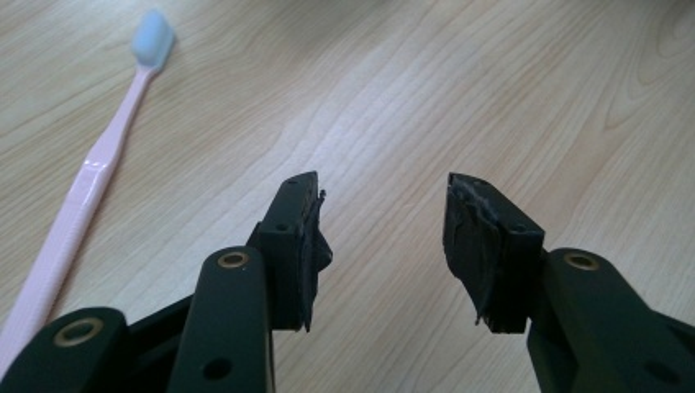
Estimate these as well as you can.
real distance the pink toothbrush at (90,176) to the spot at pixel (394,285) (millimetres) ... 145
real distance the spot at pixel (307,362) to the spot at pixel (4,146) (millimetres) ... 168
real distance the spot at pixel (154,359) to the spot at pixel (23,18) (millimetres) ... 212
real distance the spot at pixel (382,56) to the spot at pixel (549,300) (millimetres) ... 168
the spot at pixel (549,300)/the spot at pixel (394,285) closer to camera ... spot at pixel (549,300)
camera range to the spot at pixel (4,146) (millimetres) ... 161
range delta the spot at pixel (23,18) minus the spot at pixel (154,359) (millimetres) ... 117
